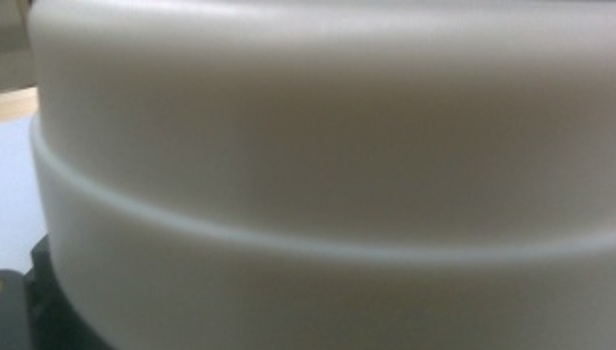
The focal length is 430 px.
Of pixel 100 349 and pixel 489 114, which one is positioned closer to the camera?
pixel 489 114

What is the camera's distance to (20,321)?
59 millimetres

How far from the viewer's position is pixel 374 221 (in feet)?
0.18

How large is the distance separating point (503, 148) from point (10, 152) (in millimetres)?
296

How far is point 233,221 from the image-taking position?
56mm

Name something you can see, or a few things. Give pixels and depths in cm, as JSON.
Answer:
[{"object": "white lid", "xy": [356, 170], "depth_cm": 5.2}]

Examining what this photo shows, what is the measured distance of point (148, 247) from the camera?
0.06 metres

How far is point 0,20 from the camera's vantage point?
1138 mm

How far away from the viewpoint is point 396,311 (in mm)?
56

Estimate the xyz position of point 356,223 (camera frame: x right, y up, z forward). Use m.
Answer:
(0.006, -0.006, 0.054)

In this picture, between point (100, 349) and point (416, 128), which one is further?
point (100, 349)

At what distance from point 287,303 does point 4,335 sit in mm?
38

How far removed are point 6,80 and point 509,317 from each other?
1513 millimetres

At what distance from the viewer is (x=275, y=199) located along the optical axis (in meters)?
0.06

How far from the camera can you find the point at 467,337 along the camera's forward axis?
0.190 feet

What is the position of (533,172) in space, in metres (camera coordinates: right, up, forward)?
(0.027, 0.000, 0.054)

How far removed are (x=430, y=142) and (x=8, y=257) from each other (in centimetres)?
21.6

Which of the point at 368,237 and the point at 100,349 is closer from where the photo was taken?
the point at 368,237
